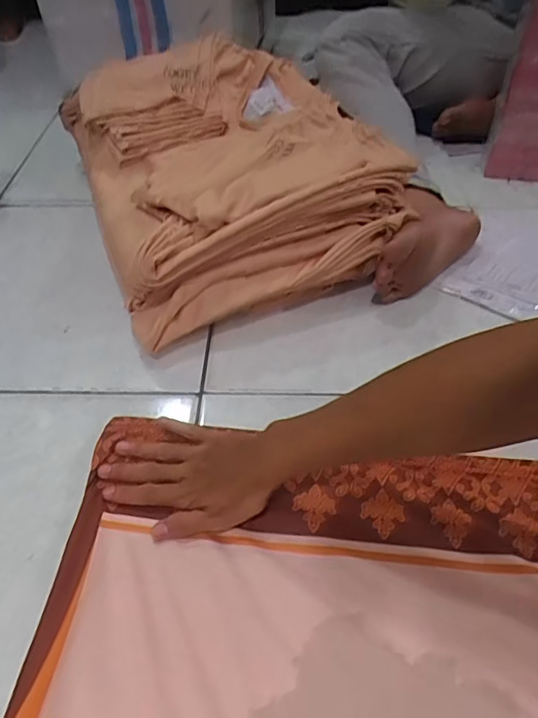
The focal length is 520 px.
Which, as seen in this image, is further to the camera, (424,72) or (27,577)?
(424,72)

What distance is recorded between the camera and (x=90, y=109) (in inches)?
33.63

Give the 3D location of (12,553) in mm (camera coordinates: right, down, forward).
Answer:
(-238, 181, 485)

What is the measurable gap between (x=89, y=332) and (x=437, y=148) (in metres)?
0.718

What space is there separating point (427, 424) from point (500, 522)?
0.649 ft

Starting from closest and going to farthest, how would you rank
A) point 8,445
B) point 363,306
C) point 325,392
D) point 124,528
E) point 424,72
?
point 124,528 → point 8,445 → point 325,392 → point 363,306 → point 424,72

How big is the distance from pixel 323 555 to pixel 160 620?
0.483 ft

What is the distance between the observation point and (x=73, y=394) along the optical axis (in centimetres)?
60.5

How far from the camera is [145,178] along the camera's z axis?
82.3 cm

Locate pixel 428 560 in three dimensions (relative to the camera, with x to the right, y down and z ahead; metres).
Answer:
(0.141, 0.177, 0.459)

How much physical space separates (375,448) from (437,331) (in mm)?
341

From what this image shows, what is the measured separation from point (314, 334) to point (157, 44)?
80.0 cm

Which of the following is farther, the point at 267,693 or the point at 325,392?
the point at 325,392

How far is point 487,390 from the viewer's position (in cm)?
33.1

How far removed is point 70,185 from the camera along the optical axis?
50.55 inches

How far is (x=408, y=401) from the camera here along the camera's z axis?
36.3 centimetres

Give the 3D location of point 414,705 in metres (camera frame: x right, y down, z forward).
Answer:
(0.108, 0.257, 0.388)

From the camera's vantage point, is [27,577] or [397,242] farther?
[397,242]

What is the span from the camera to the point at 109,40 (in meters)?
1.090

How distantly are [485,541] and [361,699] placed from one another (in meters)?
0.174

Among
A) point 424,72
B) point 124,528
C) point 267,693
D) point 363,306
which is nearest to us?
point 267,693

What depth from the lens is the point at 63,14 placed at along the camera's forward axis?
43.06 inches

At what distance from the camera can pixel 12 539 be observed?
1.616ft
